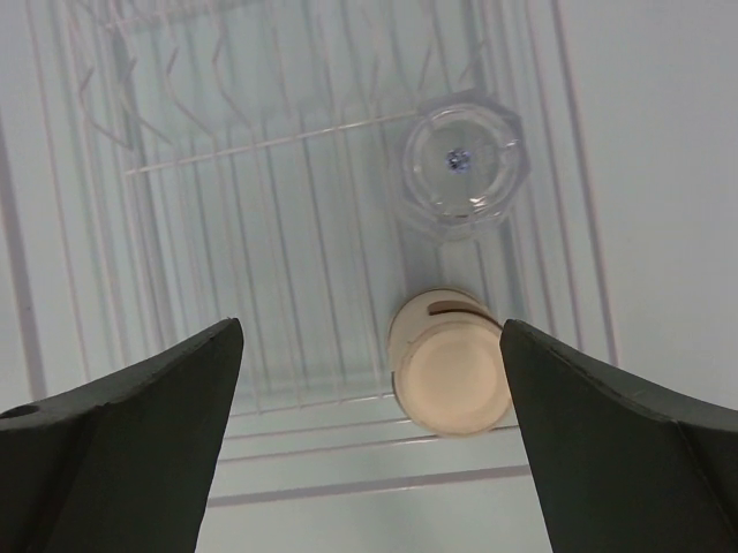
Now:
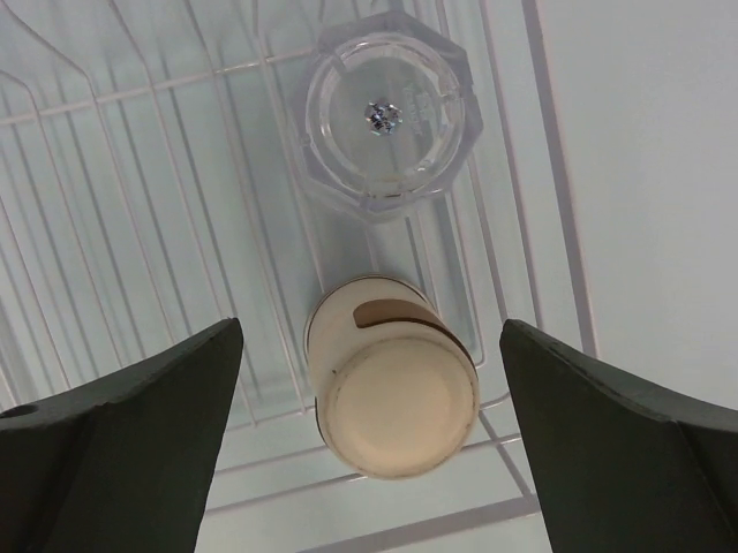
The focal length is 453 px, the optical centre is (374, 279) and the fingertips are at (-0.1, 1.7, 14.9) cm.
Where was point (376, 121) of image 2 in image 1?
[453, 163]
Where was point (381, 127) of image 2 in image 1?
[456, 167]
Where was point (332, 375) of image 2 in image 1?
[406, 347]
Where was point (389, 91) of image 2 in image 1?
[464, 143]
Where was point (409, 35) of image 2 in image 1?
[482, 105]
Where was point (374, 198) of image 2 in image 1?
[448, 217]
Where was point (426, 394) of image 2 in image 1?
[478, 370]
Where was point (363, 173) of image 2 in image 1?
[443, 199]
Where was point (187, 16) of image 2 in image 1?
[322, 89]
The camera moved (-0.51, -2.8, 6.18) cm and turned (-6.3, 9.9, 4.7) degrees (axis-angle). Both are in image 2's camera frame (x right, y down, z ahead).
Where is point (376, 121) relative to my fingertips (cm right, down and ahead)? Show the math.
Same point in image 1: (453, 163)
Lens distortion: small
With the camera's turn undone = (453, 163) rotated by (6.3, -9.9, -4.7) degrees = (363, 107)
Disparity in y = 107 − 121 = -14 px
Pixels from centre = 107 − 279 = -172 px
Depth = (focal length × move down − pixels from centre × move ahead) ÷ disparity = (453 × (-2.8) − (-172) × 6.18) ÷ (-14) = (-1268.4 − (-1062.96)) ÷ (-14) = -205.44 ÷ (-14) = 14.7 cm
Right of the camera = (x − centre x) × depth ÷ focal length = (376 − 374) × 14.7 ÷ 453 = 0.1 cm
Down from the camera = (y − centre y) × depth ÷ focal length = (121 − 279) × 14.7 ÷ 453 = -5.1 cm
From the fingertips = (right, down, depth) − fingertips = (0.1, -5.1, 14.7) − (-0.1, 1.7, 14.9) = (0.2, -6.8, -0.2) cm
Between the fingers? no
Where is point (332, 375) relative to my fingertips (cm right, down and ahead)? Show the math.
Same point in image 1: (406, 347)
Lens distortion: small
With the camera's turn undone = (406, 347) rotated by (6.3, -9.9, -4.7) degrees = (331, 297)
Disparity in y = 297 − 375 = -78 px
Pixels from centre = 297 − 279 = 18 px
Depth = (focal length × move down − pixels from centre × move ahead) ÷ disparity = (453 × (-2.8) − 18 × 6.18) ÷ (-78) = (-1268.4 − 111.24) ÷ (-78) = -1379.64 ÷ (-78) = 17.7 cm
Right of the camera = (x − centre x) × depth ÷ focal length = (332 − 374) × 17.7 ÷ 453 = -1.6 cm
Down from the camera = (y − centre y) × depth ÷ focal length = (375 − 279) × 17.7 ÷ 453 = 3.8 cm
From the fingertips = (right, down, depth) − fingertips = (-1.6, 3.8, 17.7) − (-0.1, 1.7, 14.9) = (-1.5, 2.1, 2.8) cm
Between the fingers? no
